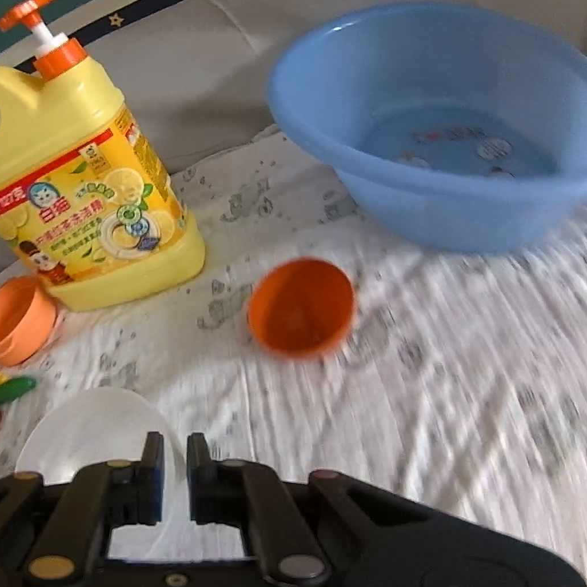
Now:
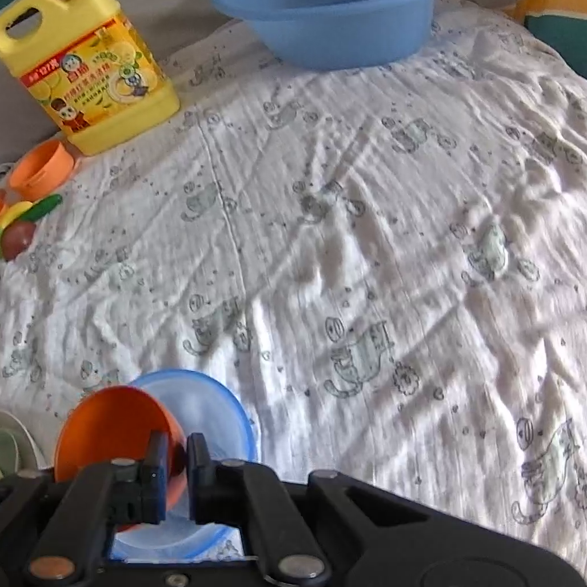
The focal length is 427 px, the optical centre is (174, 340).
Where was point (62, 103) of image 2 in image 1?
[34, 248]
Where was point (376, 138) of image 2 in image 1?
[508, 435]
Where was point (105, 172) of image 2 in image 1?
[93, 362]
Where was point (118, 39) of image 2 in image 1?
[115, 163]
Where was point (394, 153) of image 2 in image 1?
[528, 475]
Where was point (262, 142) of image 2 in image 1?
[333, 395]
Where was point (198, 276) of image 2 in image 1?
out of view
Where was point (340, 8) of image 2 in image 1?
[508, 192]
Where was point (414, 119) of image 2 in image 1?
[562, 399]
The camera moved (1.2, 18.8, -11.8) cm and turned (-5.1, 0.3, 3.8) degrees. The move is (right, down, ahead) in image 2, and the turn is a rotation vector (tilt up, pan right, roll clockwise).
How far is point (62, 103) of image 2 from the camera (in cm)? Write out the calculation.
Match in image 1: (34, 248)
Lens distortion: too large to triangulate
Estimated depth ~ 44.4 cm
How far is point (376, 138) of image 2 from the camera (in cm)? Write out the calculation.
Match in image 1: (508, 435)
Lens distortion: too large to triangulate
Estimated depth ~ 29.1 cm
